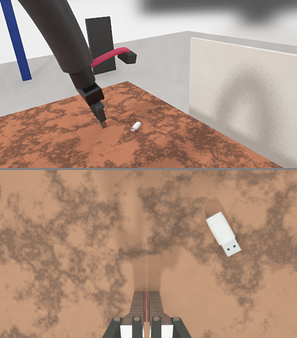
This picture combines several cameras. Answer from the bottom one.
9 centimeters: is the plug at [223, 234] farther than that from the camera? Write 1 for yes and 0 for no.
1
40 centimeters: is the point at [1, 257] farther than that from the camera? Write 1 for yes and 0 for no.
0
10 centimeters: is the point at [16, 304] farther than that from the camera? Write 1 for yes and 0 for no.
1
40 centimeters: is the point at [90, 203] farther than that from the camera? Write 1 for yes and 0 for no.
0
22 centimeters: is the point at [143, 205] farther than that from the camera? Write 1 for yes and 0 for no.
0
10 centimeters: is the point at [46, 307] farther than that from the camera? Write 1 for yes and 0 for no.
1
